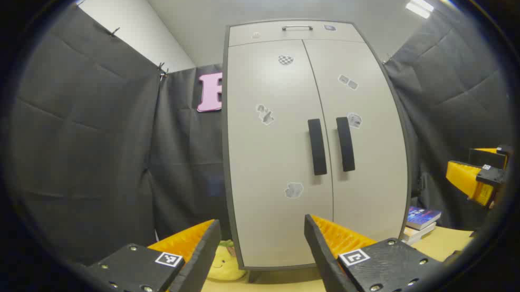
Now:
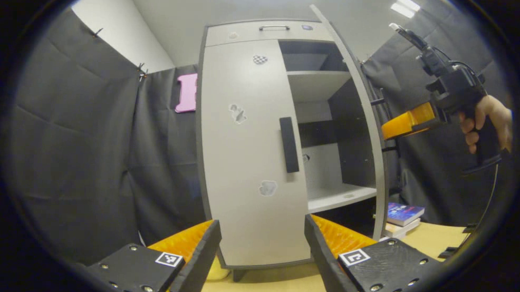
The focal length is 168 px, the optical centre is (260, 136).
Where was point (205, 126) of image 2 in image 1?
[231, 126]
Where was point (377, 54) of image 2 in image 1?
[398, 55]
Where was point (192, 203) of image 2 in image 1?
[214, 203]
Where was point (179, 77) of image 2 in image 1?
[201, 77]
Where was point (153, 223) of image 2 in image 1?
[171, 223]
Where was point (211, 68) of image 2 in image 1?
[235, 68]
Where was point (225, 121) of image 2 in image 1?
[252, 122]
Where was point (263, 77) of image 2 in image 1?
[289, 78]
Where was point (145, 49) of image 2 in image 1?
[164, 49]
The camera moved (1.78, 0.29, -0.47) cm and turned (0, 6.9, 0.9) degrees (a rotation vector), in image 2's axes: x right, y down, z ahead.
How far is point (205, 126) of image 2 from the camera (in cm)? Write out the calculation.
Same point in image 1: (231, 126)
Lens distortion: small
Corrected for the turn = (231, 126) rotated by (0, -6.9, -0.9) degrees = (209, 126)
Shift in x = 209 - 205 = 4 px, too small to triangulate
Depth ≈ 43.3 cm
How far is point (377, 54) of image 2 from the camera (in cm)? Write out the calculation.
Same point in image 1: (398, 55)
Lens distortion: too large to triangulate
Depth ≈ 73.3 cm
